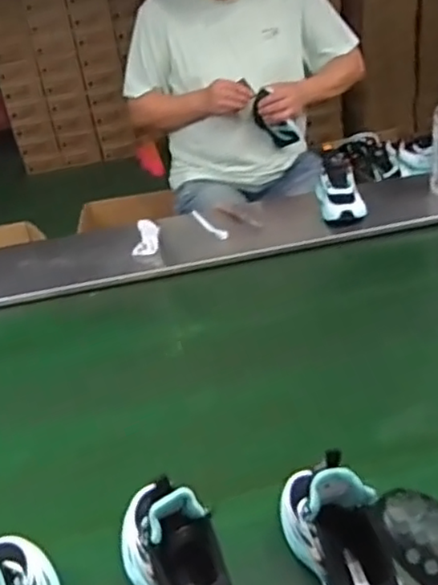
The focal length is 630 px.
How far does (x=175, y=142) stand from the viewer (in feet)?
6.17

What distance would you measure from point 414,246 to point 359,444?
659 millimetres

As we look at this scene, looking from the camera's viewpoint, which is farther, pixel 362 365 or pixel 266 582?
pixel 362 365

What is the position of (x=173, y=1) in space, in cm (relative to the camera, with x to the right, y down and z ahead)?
(-12.2, -78.5, 168.0)

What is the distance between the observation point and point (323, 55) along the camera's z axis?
5.913 feet

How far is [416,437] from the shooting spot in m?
0.81

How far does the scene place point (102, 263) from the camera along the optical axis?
49.47 inches

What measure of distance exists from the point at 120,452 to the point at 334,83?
120.4cm

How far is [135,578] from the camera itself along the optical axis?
0.61 metres

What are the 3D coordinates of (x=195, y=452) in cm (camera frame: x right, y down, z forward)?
(-3.4, 23.3, 92.5)

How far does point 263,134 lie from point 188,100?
23.5 centimetres

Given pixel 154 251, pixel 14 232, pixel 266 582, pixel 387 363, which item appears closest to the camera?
pixel 266 582

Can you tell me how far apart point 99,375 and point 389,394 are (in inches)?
17.03

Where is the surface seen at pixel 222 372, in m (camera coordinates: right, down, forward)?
(0.006, 0.123, 0.969)

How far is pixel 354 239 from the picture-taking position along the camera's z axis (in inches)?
49.57

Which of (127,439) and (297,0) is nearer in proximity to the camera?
(127,439)

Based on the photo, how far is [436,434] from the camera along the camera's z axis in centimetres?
79.7

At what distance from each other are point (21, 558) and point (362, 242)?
899 mm

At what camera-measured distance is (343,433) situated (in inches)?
34.00

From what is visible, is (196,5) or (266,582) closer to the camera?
(266,582)

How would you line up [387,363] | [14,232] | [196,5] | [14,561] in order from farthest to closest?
[14,232] → [196,5] → [387,363] → [14,561]

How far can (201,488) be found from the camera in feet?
2.96

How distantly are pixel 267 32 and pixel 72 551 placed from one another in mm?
1491
